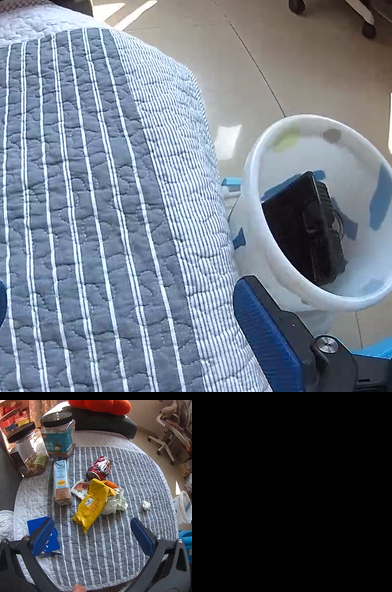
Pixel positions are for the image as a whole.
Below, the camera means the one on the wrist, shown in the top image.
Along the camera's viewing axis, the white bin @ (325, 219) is 30 centimeters out.
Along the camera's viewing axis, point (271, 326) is 9 centimeters out.
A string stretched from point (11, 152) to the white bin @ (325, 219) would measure 32 centimeters.
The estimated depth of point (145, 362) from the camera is 22 centimeters.
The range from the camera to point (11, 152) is 28 centimeters.
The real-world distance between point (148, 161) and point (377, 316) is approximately 56 centimeters.
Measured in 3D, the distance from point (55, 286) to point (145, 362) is 10 centimeters.
